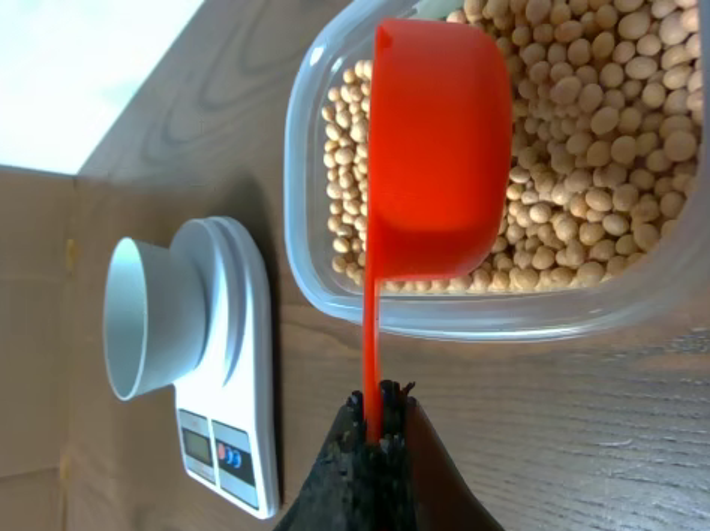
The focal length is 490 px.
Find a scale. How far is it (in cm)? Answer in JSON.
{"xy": [223, 388], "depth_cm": 36.4}
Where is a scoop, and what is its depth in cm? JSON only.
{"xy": [439, 120], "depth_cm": 10.4}
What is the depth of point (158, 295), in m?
0.33
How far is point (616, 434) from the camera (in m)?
0.17
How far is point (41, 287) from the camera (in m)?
1.00
